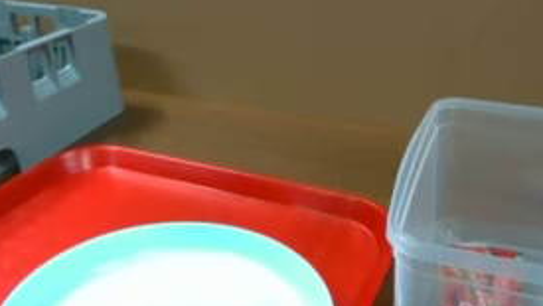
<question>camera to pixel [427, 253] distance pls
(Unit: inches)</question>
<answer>10.7 inches</answer>
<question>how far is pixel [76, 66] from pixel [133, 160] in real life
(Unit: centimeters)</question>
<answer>11.7 centimeters</answer>
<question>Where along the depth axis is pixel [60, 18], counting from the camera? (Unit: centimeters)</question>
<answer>65.5 centimeters</answer>
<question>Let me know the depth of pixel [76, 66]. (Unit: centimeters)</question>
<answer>59.3 centimeters</answer>
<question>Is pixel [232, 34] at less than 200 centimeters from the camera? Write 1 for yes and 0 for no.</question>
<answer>1</answer>
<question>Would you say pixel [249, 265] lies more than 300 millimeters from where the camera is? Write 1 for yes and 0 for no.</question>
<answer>1</answer>
